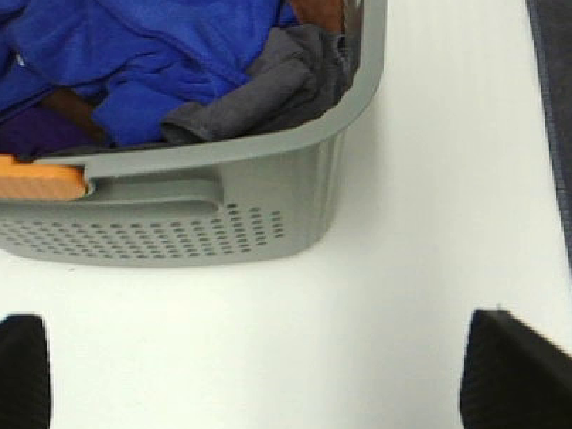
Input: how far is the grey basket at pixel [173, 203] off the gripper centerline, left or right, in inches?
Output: 1.4 inches to the left
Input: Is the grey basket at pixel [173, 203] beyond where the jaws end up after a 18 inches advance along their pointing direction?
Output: No
